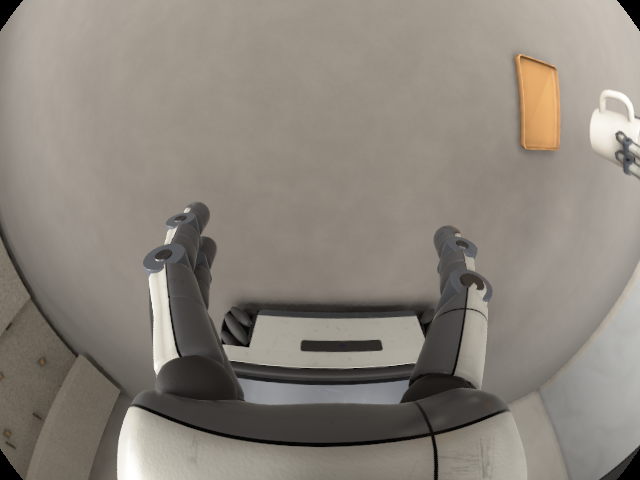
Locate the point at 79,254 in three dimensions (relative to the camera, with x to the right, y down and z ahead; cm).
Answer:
(-74.0, 4.5, 42.9)

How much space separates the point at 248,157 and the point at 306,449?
35.4 cm

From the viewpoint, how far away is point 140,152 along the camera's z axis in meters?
0.31

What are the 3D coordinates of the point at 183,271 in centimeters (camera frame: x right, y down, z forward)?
(-4.4, 1.0, 6.5)

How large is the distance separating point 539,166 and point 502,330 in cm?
55.9

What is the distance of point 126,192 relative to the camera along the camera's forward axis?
0.34 meters

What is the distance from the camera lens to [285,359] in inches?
13.13

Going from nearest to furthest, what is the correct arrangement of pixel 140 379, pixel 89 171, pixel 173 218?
1. pixel 173 218
2. pixel 89 171
3. pixel 140 379

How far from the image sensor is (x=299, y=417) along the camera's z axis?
0.097ft

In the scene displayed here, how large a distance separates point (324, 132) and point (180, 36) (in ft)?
0.96

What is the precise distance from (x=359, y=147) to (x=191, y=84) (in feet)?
0.92

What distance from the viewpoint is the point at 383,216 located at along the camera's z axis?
0.37m

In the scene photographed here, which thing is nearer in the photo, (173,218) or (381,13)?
(173,218)

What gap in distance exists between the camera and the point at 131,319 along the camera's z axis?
1.831 ft

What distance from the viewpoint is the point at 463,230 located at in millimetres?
381

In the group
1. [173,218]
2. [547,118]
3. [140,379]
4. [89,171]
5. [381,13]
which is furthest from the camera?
[140,379]

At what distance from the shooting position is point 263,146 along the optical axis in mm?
315

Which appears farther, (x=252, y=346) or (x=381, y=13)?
(x=252, y=346)

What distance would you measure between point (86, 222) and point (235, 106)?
0.51m

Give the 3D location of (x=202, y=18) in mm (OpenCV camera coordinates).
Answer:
(-179, -337, 199)

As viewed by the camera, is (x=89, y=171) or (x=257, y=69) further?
(x=89, y=171)

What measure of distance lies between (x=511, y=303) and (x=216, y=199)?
79.9 cm

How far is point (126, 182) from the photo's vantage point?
13.09 inches
